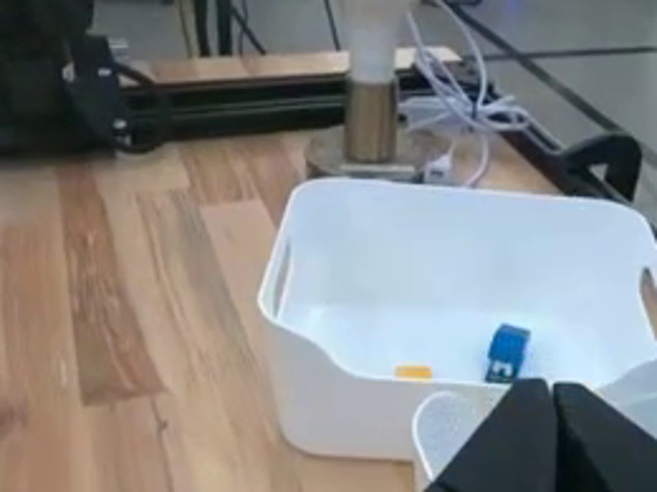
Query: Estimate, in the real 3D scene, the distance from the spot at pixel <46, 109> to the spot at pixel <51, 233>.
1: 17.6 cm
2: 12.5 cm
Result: 2: 12.5 cm
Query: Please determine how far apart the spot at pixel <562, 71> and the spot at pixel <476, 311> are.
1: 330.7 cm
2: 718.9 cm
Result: 1: 330.7 cm
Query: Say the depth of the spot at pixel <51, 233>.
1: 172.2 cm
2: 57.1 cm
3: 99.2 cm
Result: 2: 57.1 cm
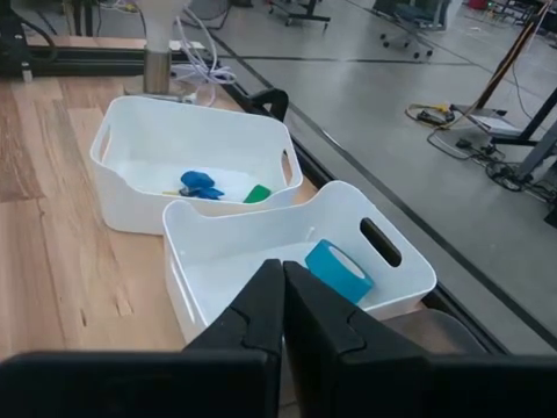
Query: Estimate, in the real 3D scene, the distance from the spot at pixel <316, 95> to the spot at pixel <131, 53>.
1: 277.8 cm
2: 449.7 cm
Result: 1: 277.8 cm
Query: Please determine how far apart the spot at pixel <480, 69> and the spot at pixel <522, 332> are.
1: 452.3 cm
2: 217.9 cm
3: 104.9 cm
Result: 1: 452.3 cm
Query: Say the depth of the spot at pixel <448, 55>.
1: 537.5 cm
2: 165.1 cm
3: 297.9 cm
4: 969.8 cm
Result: 1: 537.5 cm
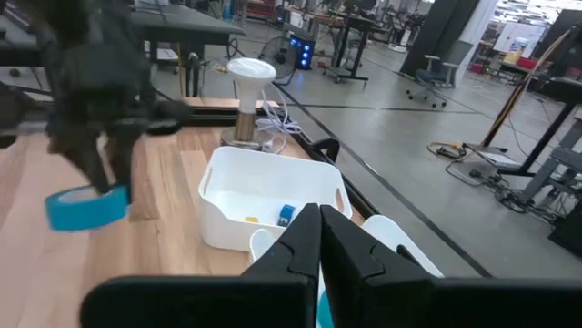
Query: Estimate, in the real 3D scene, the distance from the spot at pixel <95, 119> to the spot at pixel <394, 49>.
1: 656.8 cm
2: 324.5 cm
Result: 1: 656.8 cm
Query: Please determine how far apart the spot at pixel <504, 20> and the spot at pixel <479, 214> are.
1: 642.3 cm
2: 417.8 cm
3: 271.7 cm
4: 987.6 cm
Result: 2: 417.8 cm
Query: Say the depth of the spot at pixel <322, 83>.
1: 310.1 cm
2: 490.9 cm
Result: 2: 490.9 cm
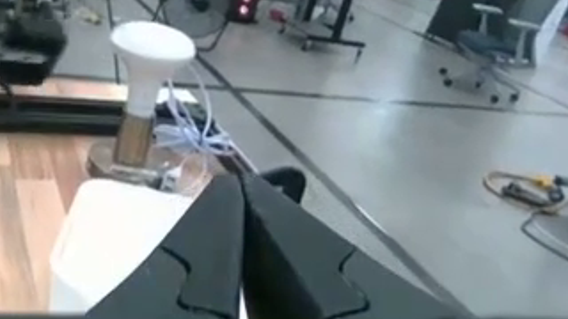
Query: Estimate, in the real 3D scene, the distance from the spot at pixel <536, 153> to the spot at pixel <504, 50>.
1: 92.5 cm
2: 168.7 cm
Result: 2: 168.7 cm
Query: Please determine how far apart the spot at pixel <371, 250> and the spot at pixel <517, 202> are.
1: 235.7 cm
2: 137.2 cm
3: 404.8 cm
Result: 2: 137.2 cm
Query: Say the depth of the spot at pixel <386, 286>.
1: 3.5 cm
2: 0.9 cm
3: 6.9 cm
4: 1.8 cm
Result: 3: 6.9 cm
